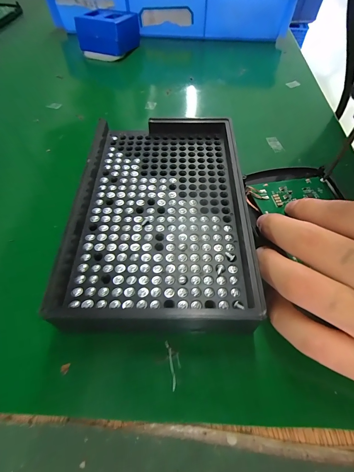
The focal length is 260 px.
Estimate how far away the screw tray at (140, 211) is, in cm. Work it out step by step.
Endpoints: (41, 305), (266, 305)
Physical size ≈ 12.9 cm
Size in the image = 266 - 41 = 225 px
Distance from the camera = focal length * physical size / size in the image = 260 * 12.9 / 225 = 14.9 cm
